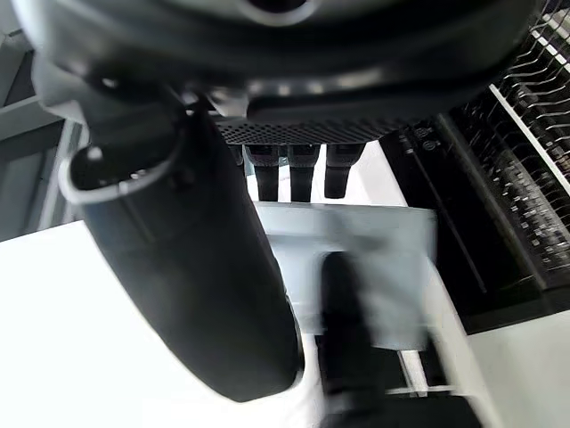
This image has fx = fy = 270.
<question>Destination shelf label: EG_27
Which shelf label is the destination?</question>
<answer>The destination shelf label is EG_27.</answer>
<question>hey which is further back, the point at (x=248, y=265) or the spot near (x=378, y=267)</question>
<answer>the spot near (x=378, y=267)</answer>
<question>The point at (x=352, y=346) or the point at (x=519, y=331), which one's closer?</question>
<answer>the point at (x=352, y=346)</answer>
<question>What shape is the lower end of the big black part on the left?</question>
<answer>Its lower end is rounded.</answer>
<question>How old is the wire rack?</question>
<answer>I can't tell its age from the photo.</answer>
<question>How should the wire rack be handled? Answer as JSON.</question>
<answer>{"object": "wire rack", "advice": "Move it slowly and avoid catching the gripper between the wires."}</answer>
<question>depth of the point at (x=313, y=166)</question>
<answer>5.2 in</answer>
